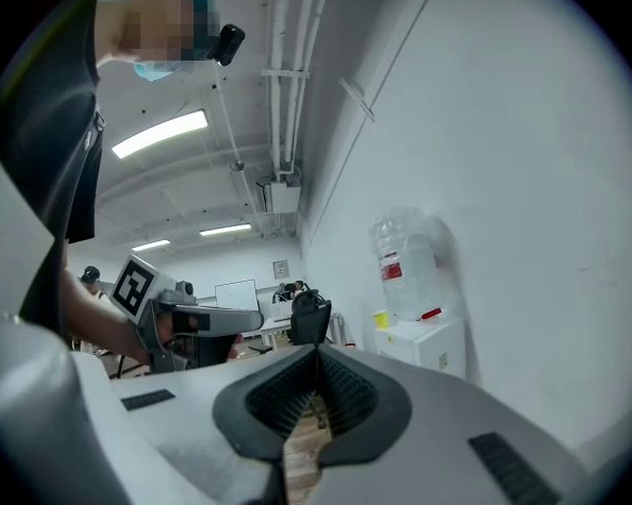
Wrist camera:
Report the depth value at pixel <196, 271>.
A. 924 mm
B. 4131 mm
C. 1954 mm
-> B
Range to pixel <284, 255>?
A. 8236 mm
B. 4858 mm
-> B
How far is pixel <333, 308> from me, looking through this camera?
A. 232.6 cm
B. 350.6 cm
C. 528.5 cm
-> A
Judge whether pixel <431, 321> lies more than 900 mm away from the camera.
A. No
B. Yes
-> A
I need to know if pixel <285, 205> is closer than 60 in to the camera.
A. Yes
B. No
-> B
